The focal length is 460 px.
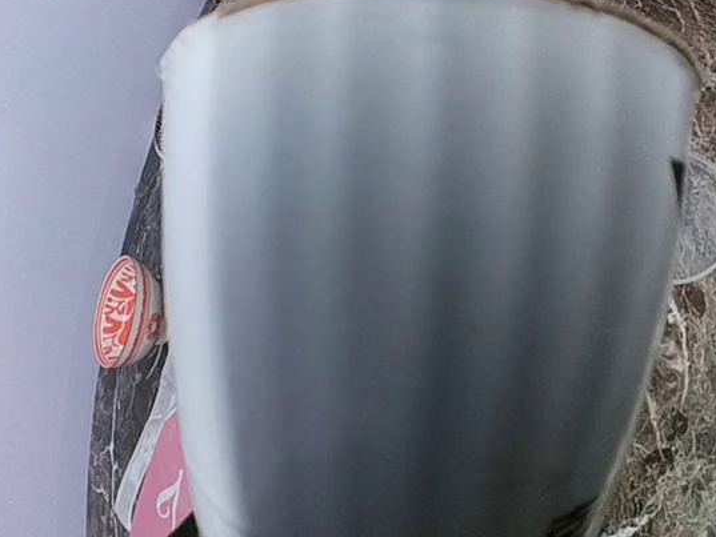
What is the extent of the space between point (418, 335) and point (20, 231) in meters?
0.651

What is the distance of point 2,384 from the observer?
466 millimetres

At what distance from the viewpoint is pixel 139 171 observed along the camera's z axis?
648 mm

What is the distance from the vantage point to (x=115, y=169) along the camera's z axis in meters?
0.616

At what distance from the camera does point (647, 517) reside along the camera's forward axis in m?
0.150

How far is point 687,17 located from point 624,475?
0.243 m

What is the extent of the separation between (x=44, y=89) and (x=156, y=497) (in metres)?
0.566

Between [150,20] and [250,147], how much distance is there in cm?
81.3

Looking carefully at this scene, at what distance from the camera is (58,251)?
545 mm

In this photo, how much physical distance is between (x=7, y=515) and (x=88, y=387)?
23.4 cm

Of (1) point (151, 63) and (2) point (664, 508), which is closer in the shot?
(2) point (664, 508)

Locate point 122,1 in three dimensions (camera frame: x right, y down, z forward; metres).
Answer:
(-0.400, -0.446, 0.609)

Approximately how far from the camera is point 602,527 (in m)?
0.162

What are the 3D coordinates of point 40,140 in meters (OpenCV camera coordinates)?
(-0.451, -0.179, 0.523)

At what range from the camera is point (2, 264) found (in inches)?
18.93

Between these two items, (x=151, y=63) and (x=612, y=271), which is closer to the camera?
(x=612, y=271)

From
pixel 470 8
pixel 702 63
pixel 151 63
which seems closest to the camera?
pixel 470 8

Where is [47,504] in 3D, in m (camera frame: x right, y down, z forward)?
(-0.444, 0.337, 0.488)

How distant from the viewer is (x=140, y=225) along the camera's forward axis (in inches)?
22.22

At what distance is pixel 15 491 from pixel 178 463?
0.362 metres

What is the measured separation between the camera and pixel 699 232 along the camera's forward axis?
0.549 ft

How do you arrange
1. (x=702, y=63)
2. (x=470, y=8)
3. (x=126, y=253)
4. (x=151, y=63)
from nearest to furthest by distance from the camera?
1. (x=470, y=8)
2. (x=702, y=63)
3. (x=126, y=253)
4. (x=151, y=63)

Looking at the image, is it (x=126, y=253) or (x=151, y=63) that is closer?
(x=126, y=253)
